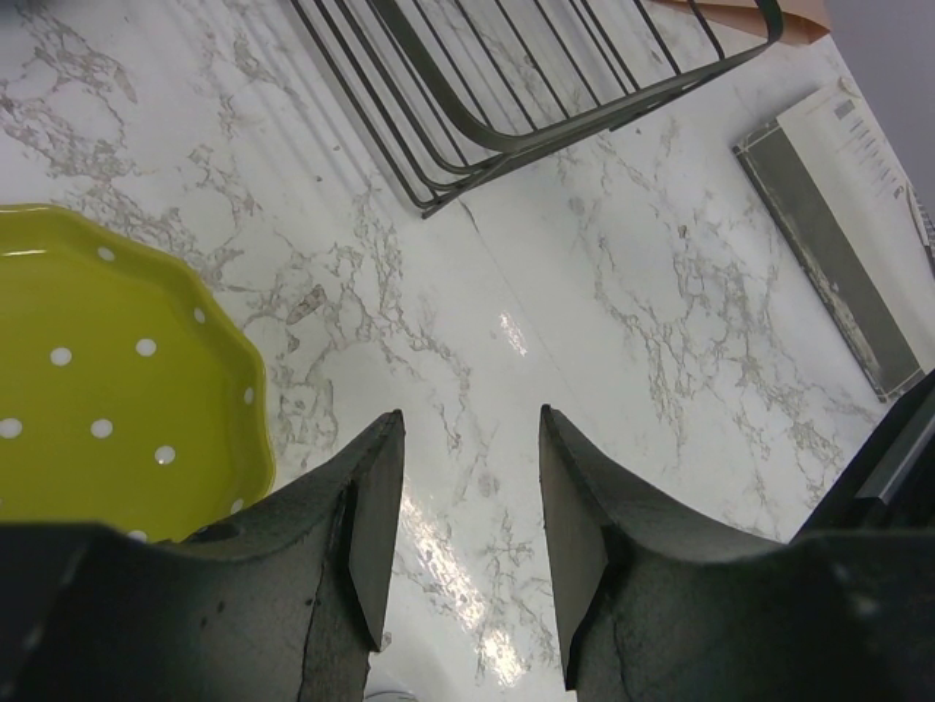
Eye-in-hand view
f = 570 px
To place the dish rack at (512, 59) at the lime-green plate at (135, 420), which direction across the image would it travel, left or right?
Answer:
left
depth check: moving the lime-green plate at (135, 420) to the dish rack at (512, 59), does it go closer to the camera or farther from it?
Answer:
farther
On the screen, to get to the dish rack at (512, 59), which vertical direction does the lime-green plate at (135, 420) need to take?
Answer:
up
